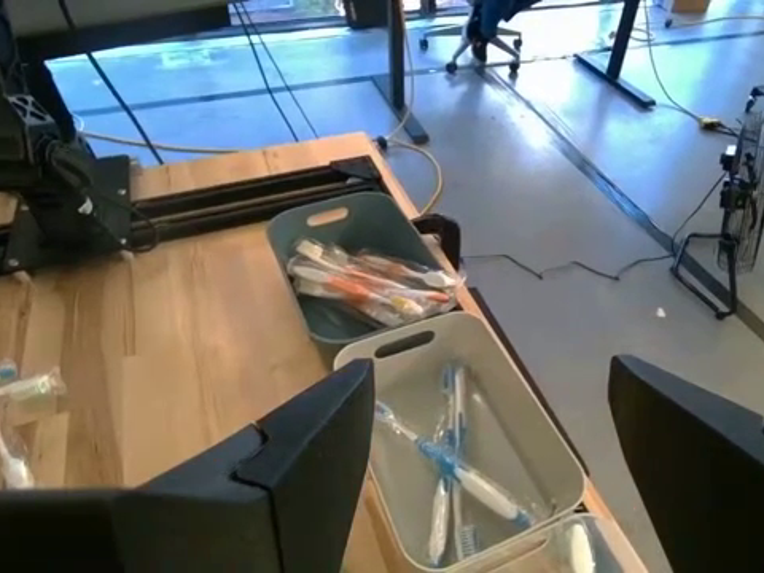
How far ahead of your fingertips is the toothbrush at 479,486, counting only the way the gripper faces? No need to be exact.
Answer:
Around 22 centimeters forward.
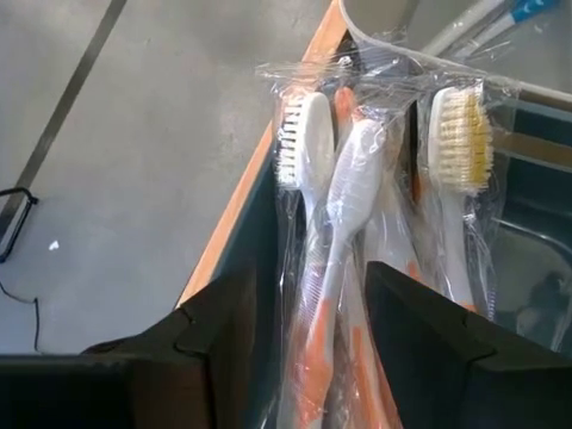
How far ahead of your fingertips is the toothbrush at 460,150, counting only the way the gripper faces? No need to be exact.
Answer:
Around 1 centimeter forward.
